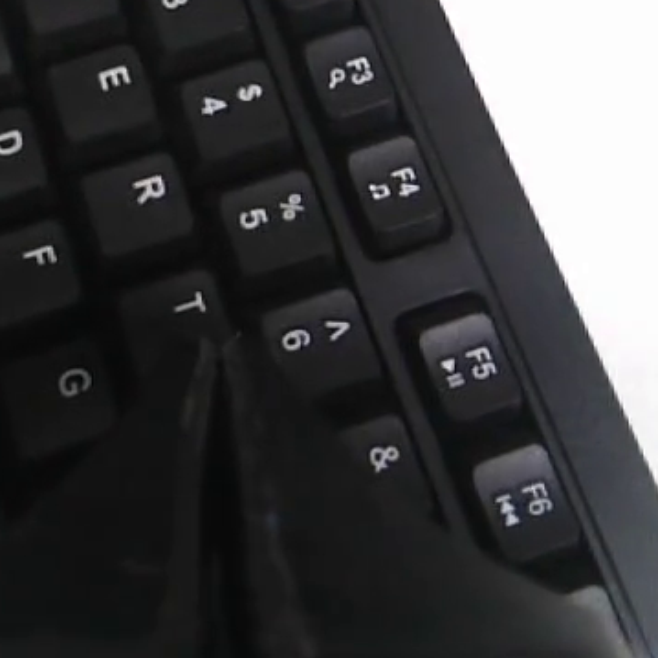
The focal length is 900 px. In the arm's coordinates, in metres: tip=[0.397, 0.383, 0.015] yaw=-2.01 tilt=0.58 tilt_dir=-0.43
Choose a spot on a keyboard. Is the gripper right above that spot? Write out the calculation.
Keyboard: at (21, 90)
Spot straight below the gripper: (216, 446)
Gap right in the image ≈ -0.032 m
Gap up in the image ≈ 0.054 m
Image right, in the arm's axes = (cos(yaw), sin(yaw)) = (cos(-2.01), sin(-2.01)) = (-0.425, -0.905)
Image up, in the arm's axes = (-sin(yaw), cos(yaw)) = (0.905, -0.425)
Move = gap right * image right + gap up * image up = -0.032 * (-0.425, -0.905) + 0.054 * (0.905, -0.425) = (0.062, 0.006) m
New position = tip + move = (0.397, 0.383) + (0.062, 0.006) = (0.459, 0.389) m
Length of the move = sqrt(0.062^2 + 0.006^2) = 0.062 m
Lined up (within 0.02 m)? 0.062 >= 0.02, so no
